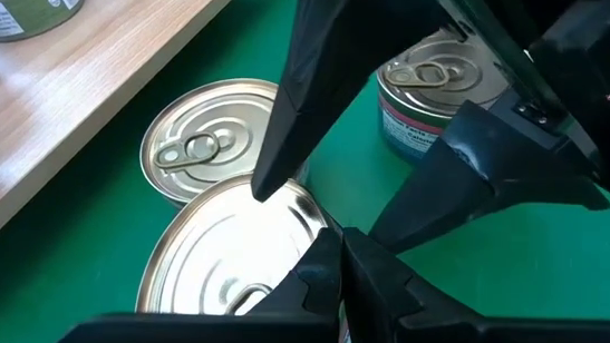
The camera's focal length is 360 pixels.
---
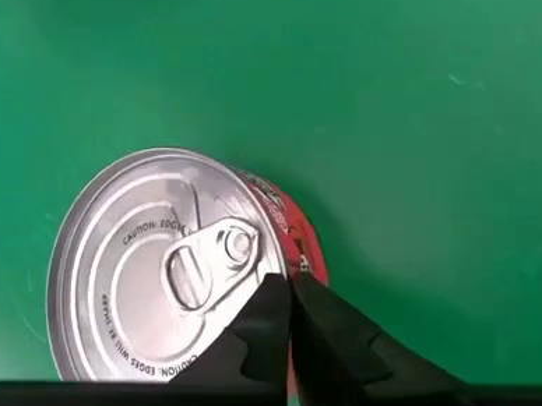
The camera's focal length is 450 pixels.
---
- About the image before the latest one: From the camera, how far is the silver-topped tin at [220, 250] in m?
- approx. 0.132 m
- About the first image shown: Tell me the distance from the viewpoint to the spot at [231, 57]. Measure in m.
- approx. 0.303 m
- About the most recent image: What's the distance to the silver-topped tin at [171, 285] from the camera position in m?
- approx. 0.123 m
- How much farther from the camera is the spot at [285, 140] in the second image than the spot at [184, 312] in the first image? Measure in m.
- 0.020 m
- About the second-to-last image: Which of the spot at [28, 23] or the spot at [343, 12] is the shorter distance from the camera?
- the spot at [343, 12]
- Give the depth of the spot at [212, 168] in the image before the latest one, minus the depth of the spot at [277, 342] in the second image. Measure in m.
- 0.104 m
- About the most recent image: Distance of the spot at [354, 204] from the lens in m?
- approx. 0.136 m
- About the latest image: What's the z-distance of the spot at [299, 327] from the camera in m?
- approx. 0.087 m
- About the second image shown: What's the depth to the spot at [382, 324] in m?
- approx. 0.128 m
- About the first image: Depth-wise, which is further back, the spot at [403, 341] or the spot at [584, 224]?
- the spot at [584, 224]
